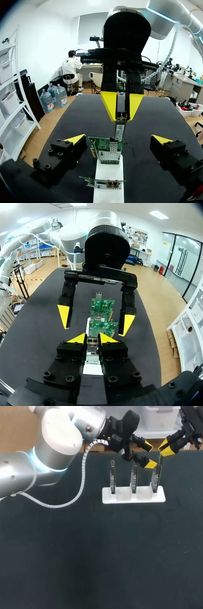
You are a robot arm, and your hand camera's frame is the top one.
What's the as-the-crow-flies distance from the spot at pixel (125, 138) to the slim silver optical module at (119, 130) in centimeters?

22cm

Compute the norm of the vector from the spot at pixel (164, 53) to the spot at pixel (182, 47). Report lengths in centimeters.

84cm

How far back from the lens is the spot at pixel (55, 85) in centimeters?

186cm

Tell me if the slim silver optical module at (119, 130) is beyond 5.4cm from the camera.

yes

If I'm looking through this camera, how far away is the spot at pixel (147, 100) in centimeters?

53cm

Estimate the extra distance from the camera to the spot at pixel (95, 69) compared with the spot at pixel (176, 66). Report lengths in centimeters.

131cm

